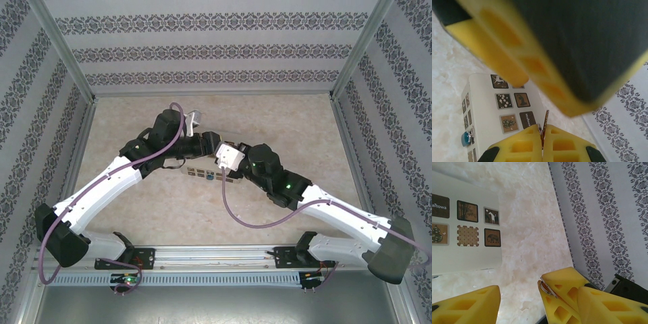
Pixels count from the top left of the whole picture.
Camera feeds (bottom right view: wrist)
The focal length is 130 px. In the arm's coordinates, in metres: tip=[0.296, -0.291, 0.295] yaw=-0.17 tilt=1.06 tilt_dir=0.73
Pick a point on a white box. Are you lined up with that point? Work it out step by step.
White box: pixel (469, 258)
Where the gripper would land if lowered straight down: (437, 286)
Offset right in the image ≈ 0.022 m
Offset up in the image ≈ 0.051 m
Image right, in the arm's axes = (cos(yaw), sin(yaw)) = (cos(-0.17), sin(-0.17)) = (0.986, -0.169)
Image up, in the arm's axes = (-sin(yaw), cos(yaw)) = (0.169, 0.986)
Move = offset right · image right + offset up · image up = 0.022 · (0.986, -0.169) + 0.051 · (0.169, 0.986) = (0.030, 0.047) m
Target = tip + move = (0.296, -0.291) + (0.030, 0.047) = (0.326, -0.244) m
Length of the move = √(0.030² + 0.047²) = 0.056 m
Lined up (within 0.02 m)? 0.056 ≥ 0.02, so no
